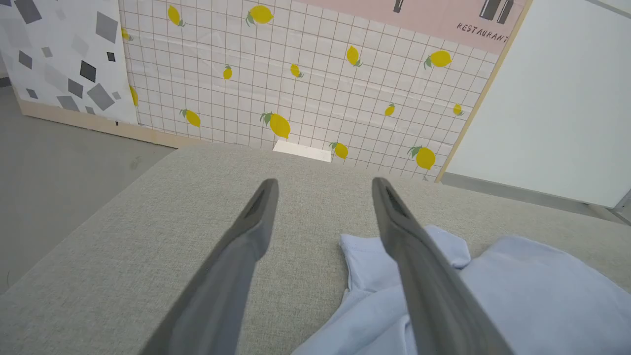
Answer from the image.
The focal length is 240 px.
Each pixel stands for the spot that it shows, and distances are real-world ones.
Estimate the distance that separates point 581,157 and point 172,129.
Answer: 1740 millimeters.
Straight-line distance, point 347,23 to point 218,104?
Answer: 501 millimeters.
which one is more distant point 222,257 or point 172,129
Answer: Point 172,129.
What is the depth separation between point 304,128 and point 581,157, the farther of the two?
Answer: 140 millimeters.
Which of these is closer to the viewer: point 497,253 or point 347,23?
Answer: Point 497,253.
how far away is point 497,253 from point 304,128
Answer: 692 millimeters.
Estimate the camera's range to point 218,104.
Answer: 858 millimeters.
